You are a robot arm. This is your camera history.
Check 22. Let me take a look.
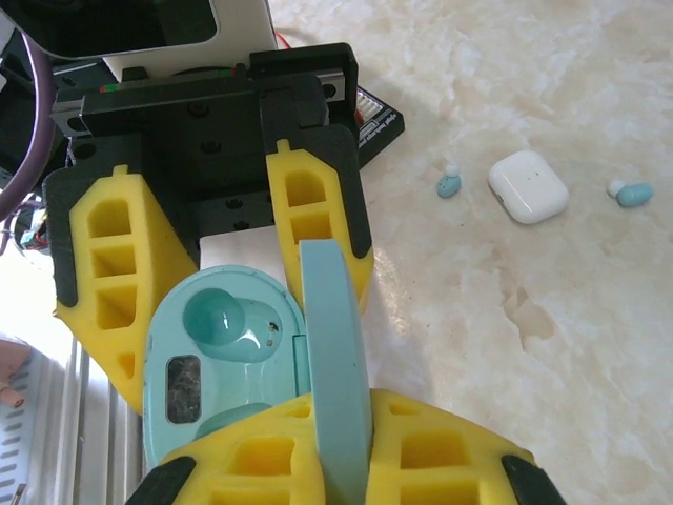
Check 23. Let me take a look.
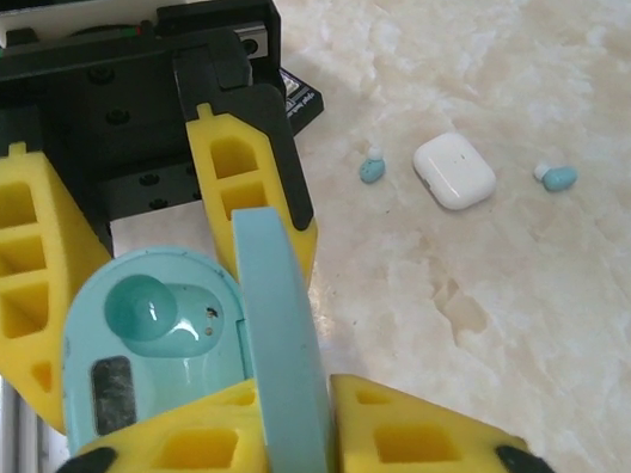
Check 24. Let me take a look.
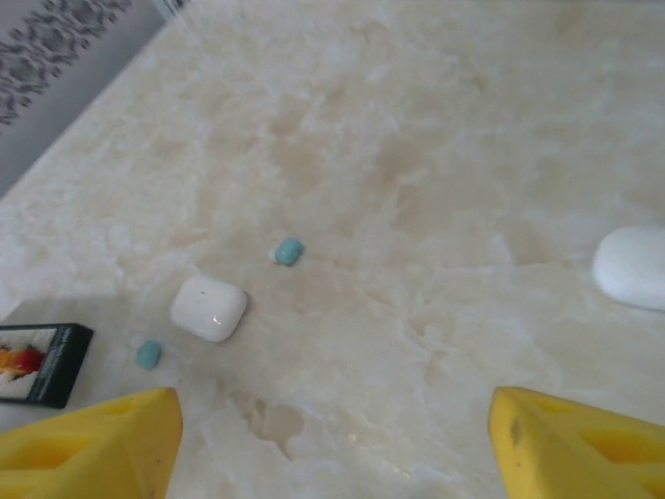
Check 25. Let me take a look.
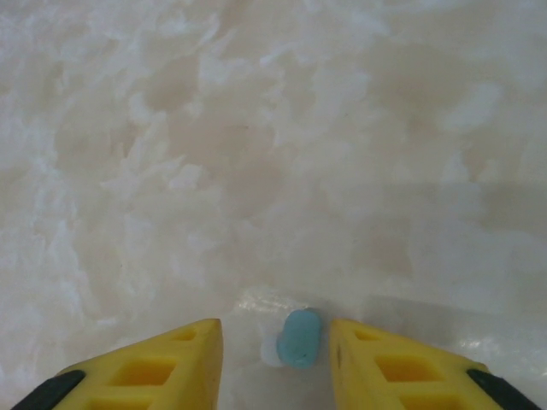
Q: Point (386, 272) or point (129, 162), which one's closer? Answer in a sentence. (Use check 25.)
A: Of point (129, 162) and point (386, 272), the one in front from the camera's view is point (386, 272).
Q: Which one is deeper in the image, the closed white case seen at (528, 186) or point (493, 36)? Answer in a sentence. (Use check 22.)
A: Looking at point (493, 36) and the closed white case seen at (528, 186), the one further back is point (493, 36).
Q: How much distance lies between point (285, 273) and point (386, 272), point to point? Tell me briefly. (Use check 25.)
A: distance from point (285, 273) to point (386, 272) is roughly 42 mm
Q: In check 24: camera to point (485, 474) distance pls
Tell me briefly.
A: The camera sees point (485, 474) at a depth of 210 mm.
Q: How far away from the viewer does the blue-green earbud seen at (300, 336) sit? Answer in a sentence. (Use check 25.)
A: In camera coordinates, the blue-green earbud seen at (300, 336) has a depth of 124 mm.
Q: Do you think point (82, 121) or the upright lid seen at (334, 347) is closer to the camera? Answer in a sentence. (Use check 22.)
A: Of point (82, 121) and the upright lid seen at (334, 347), the one in front from the camera's view is the upright lid seen at (334, 347).
